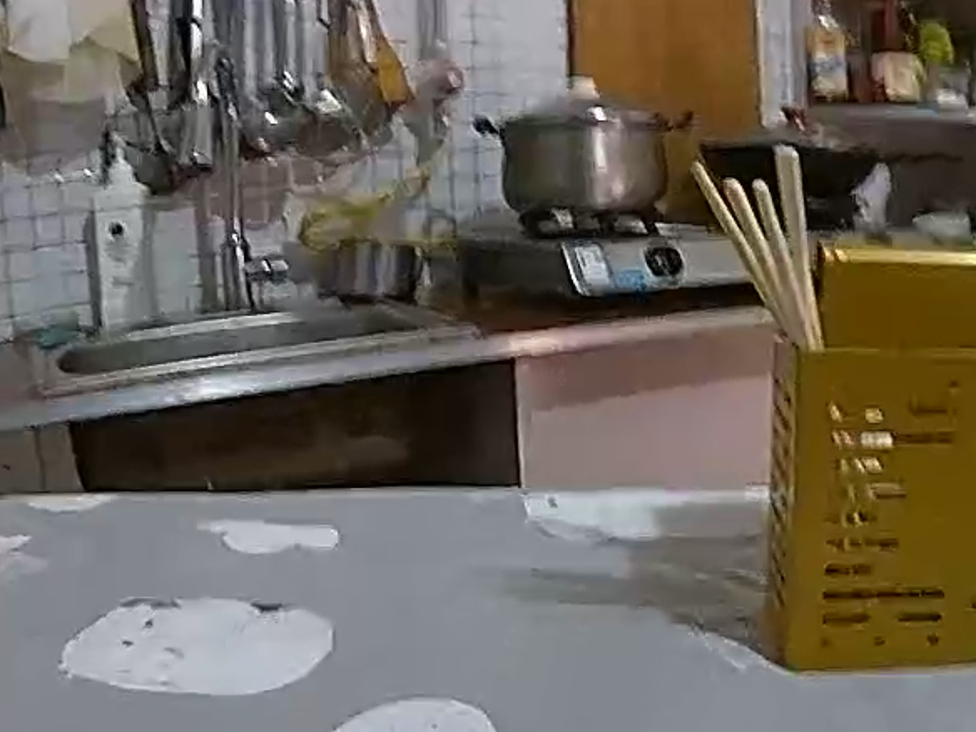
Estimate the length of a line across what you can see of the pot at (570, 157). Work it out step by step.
True size ≈ 23.5 cm
Opposite edges: (503, 150), (665, 144)
Apparent size = √((665 − 503)² + (150 − 144)²) = 162 px
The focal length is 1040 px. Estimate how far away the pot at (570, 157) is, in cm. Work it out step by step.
Depth = focal length × true size / apparent size = 1040 × 23.5 / 162 = 150.9 cm
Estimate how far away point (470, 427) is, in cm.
129.3
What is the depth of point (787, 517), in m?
0.396
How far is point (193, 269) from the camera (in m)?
1.516
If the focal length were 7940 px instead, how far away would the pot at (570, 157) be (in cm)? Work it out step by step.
Depth = focal length × true size / apparent size = 7940 × 23.5 / 162 = 1151.8 cm
